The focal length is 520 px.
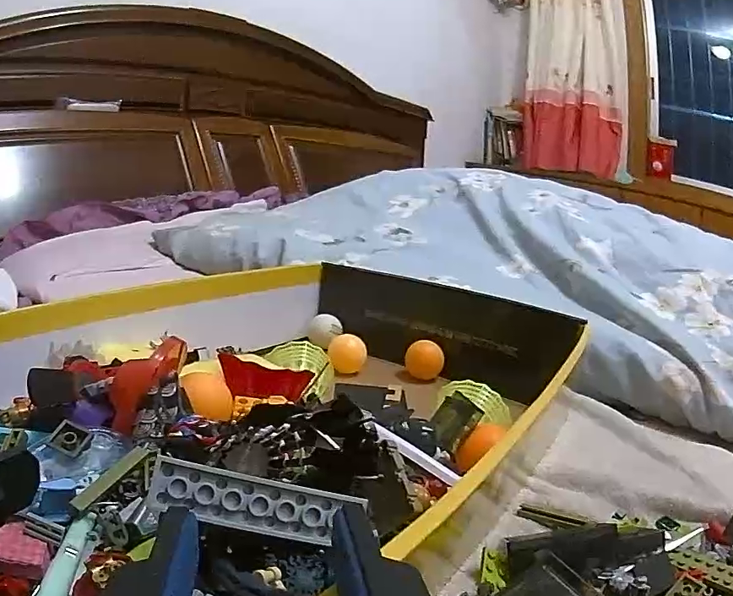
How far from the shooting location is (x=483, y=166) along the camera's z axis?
8.599 feet

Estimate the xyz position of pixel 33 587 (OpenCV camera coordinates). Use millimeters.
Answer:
(-112, 97, 129)

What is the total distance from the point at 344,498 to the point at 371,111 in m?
1.790

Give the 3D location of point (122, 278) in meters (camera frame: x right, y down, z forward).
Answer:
(-0.344, -0.036, 0.680)

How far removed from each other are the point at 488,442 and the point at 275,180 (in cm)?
115.4

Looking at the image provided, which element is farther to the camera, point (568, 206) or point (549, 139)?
point (549, 139)

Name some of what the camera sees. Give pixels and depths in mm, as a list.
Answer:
- grey plate (251, 504): 133 mm
- blue floral duvet (673, 326): 525 mm

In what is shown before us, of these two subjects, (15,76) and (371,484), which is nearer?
(371,484)

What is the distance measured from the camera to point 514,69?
2647mm

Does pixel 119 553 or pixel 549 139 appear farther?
pixel 549 139

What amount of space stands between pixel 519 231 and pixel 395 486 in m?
0.690

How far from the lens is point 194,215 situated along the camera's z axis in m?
1.023

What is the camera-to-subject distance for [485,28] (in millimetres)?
2551

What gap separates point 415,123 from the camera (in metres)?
2.018

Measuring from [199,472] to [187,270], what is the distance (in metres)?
0.689

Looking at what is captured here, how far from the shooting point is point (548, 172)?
7.708ft

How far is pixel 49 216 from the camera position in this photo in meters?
0.814

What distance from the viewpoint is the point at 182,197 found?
1058mm
